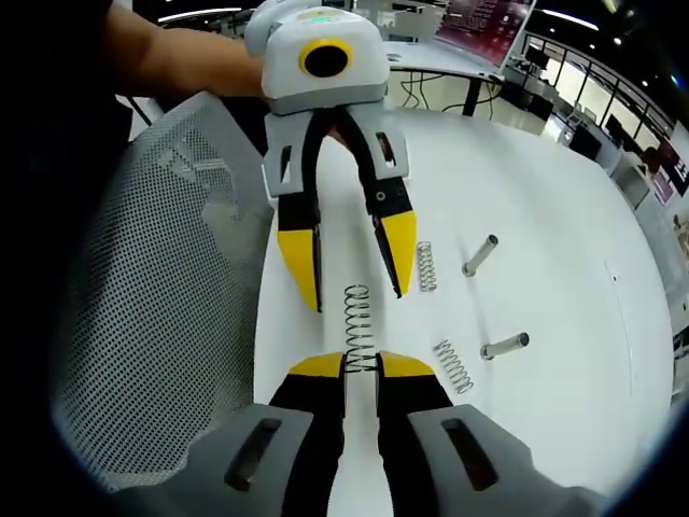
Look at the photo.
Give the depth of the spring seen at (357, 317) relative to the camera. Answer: 19.7cm
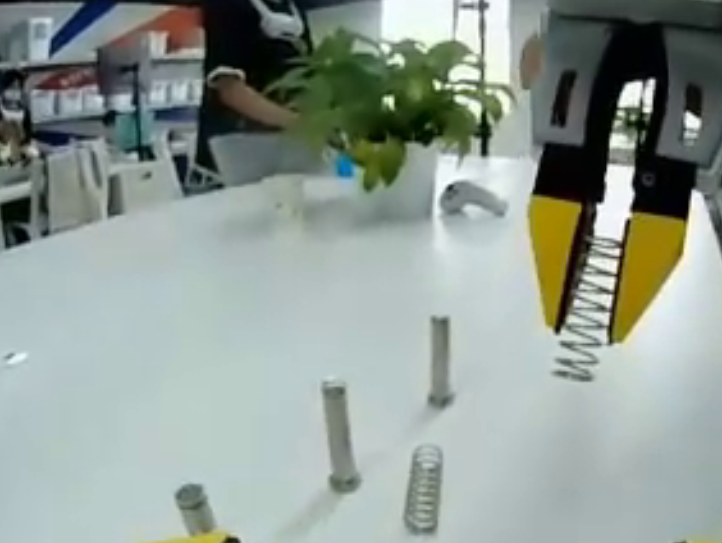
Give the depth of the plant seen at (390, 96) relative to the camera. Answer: 82.0cm
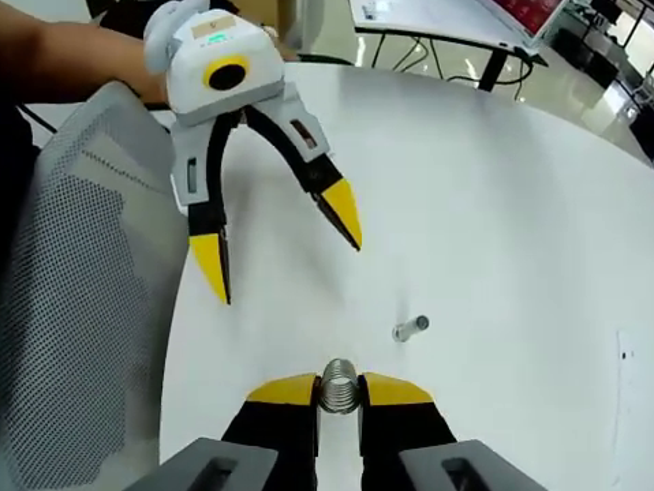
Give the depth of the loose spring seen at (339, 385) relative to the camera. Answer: 10.6cm
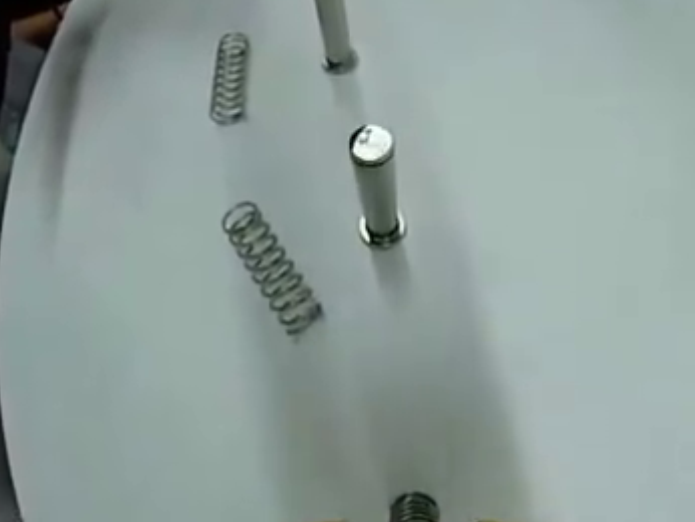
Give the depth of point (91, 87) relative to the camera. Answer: 21.9cm
